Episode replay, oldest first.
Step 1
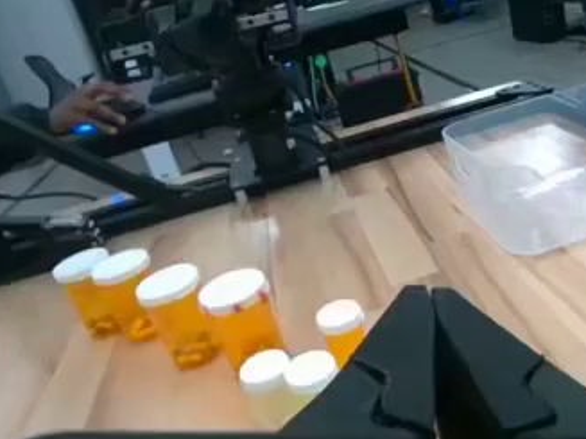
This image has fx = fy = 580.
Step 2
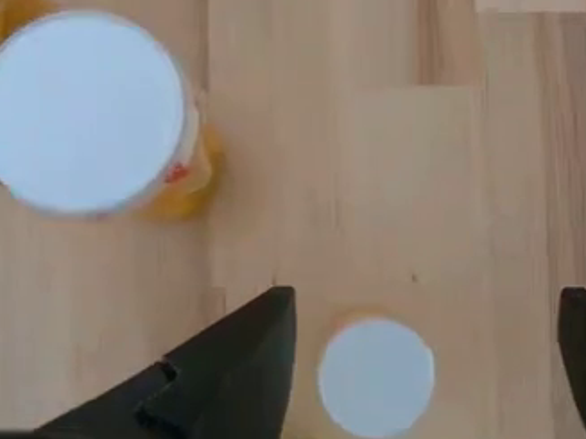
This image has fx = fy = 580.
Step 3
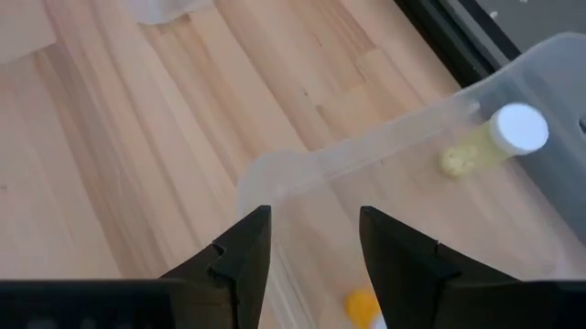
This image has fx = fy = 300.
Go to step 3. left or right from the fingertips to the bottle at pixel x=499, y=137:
right
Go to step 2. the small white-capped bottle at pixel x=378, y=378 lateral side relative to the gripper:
left
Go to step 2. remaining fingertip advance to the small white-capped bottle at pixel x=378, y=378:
1.4 cm
